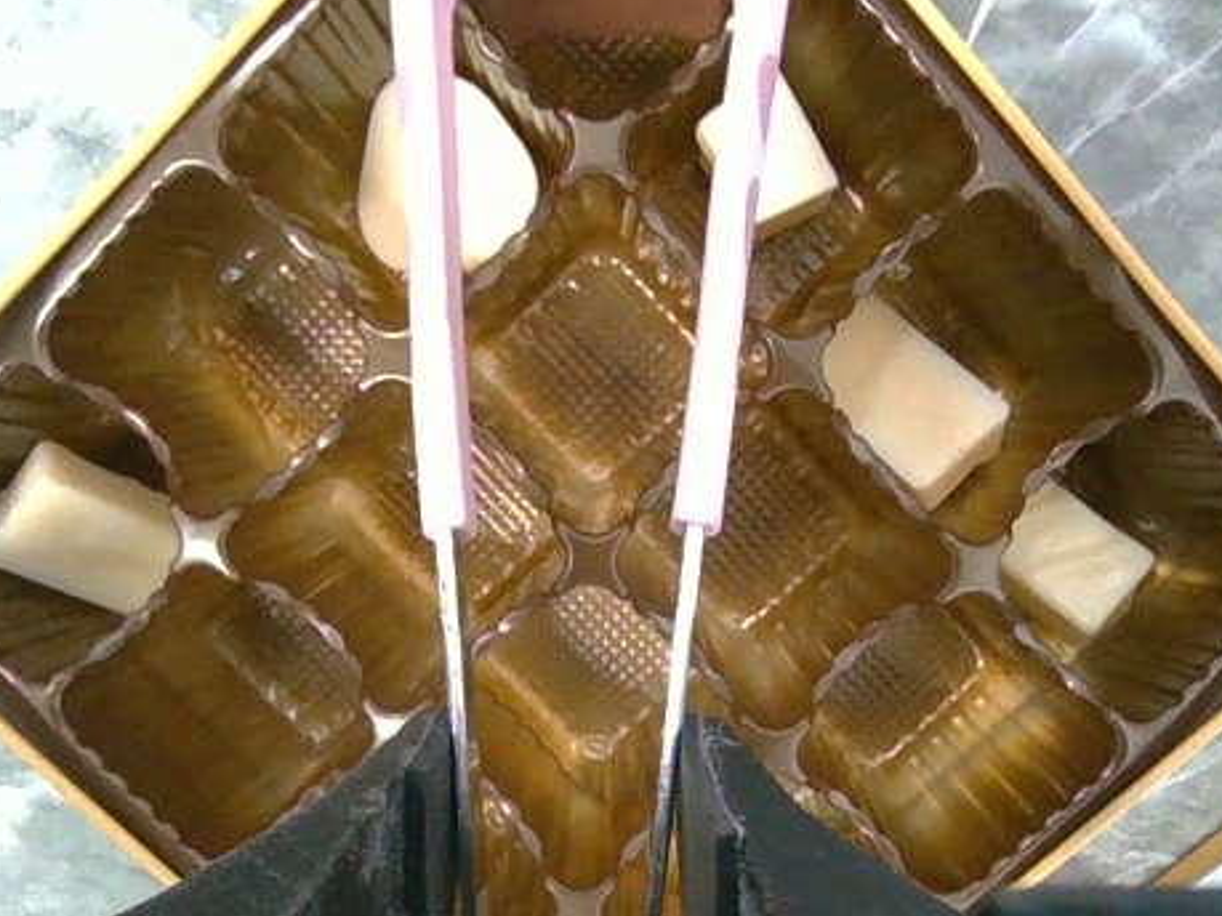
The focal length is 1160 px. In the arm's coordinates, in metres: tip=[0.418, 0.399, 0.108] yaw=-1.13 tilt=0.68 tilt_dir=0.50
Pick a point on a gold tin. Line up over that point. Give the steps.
Gold tin: at (185, 344)
Spot straight below the gripper: (609, 610)
Gap right in the picture ≈ -0.076 m
Gap up in the picture ≈ 0.050 m
Picture right, in the arm's axes = (cos(yaw), sin(yaw)) = (cos(-1.13), sin(-1.13)) = (0.427, -0.904)
Picture up, in the arm's axes = (-sin(yaw), cos(yaw)) = (0.904, 0.427)
Move = gap right * picture right + gap up * picture up = -0.076 * (0.427, -0.904) + 0.050 * (0.904, 0.427) = (0.013, 0.090) m
Target = tip + move = (0.418, 0.399) + (0.013, 0.090) = (0.431, 0.489) m
Length of the move = sqrt(0.013^2 + 0.090^2) = 0.091 m
Lined up already (within 0.02 m)? 0.091 >= 0.02, so no
